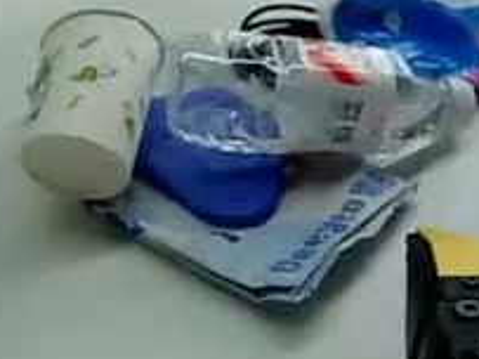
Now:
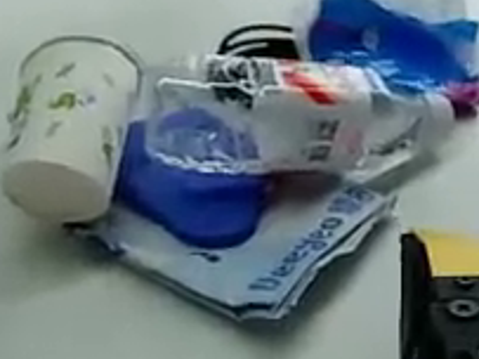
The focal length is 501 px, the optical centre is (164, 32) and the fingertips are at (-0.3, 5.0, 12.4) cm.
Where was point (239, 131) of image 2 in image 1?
[261, 109]
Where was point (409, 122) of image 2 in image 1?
[432, 106]
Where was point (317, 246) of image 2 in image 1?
[338, 229]
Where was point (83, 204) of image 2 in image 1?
[103, 179]
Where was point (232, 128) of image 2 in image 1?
[254, 107]
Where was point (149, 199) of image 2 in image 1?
[169, 177]
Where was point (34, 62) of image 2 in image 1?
[55, 34]
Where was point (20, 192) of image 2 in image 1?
[39, 166]
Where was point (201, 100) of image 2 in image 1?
[224, 78]
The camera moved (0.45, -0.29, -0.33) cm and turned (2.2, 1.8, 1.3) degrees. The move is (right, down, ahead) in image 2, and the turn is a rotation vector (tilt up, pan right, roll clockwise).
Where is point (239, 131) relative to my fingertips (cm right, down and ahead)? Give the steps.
Match in image 1: (261, 109)
Lens distortion: small
With the camera's turn undone = (261, 109) rotated by (-2.2, -1.8, -1.3) degrees = (247, 126)
Parallax in x = 247 − 239 = 8 px, too small to triangulate
Depth ≈ 24.3 cm
Right of the camera = (x − centre x) × depth ÷ focal length = (239 − 164) × 24.3 ÷ 501 = 3.6 cm
Down from the camera = (y − centre y) × depth ÷ focal length = (131 − 32) × 24.3 ÷ 501 = 4.8 cm
From the fingertips = (right, down, depth) − fingertips = (3.6, 4.8, 24.3) − (-0.3, 5.0, 12.4) = (3.9, -0.2, 11.9) cm
Between the fingers? no
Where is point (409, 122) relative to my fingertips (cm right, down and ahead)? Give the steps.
Match in image 1: (432, 106)
Lens distortion: too large to triangulate
Depth ≈ 25.2 cm
Right of the camera ≈ 13.7 cm
Down from the camera ≈ 5.0 cm
From the fingertips = (right, down, depth) − fingertips = (13.7, 5.0, 25.2) − (-0.3, 5.0, 12.4) = (14.0, 0.0, 12.8) cm
Between the fingers? no
